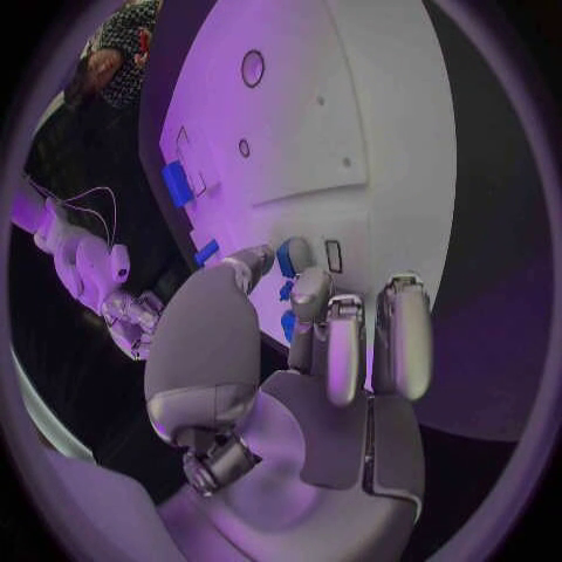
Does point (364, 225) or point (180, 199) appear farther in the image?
point (180, 199)

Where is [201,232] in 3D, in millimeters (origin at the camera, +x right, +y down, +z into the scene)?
(-144, -70, 256)

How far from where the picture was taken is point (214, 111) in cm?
10.7

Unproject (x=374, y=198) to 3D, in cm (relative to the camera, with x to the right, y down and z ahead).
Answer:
(5.4, -4.0, 8.1)

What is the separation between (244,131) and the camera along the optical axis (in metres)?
0.103

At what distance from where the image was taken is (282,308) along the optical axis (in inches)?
8.85

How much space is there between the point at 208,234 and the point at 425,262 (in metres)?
0.272

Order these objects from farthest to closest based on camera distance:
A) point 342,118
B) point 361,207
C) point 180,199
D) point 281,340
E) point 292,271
point 281,340 > point 180,199 > point 292,271 > point 361,207 > point 342,118

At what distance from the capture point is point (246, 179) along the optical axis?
12.8 cm

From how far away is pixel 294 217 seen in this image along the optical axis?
123mm

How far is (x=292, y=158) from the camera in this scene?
0.308 ft

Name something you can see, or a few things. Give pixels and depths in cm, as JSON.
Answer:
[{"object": "board", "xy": [363, 130], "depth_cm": 6.5}]

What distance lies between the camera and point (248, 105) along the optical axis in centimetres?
8.8

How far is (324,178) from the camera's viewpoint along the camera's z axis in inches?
3.47

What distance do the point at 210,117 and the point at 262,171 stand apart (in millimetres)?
81

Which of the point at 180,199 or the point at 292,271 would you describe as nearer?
the point at 292,271

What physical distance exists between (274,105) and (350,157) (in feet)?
0.186

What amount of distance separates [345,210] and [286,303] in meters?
0.138
